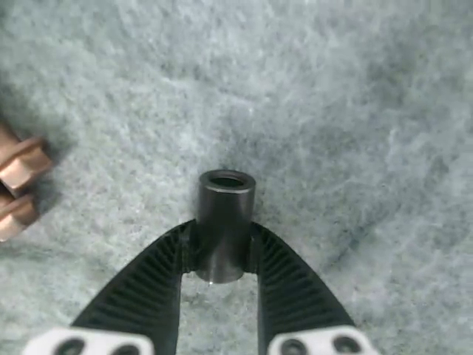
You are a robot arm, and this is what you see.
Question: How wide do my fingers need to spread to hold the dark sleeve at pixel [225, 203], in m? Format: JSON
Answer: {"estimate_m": 0.017}

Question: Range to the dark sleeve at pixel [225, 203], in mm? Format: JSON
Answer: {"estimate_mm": 101}

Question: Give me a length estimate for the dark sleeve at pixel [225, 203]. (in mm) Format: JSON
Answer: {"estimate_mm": 37}

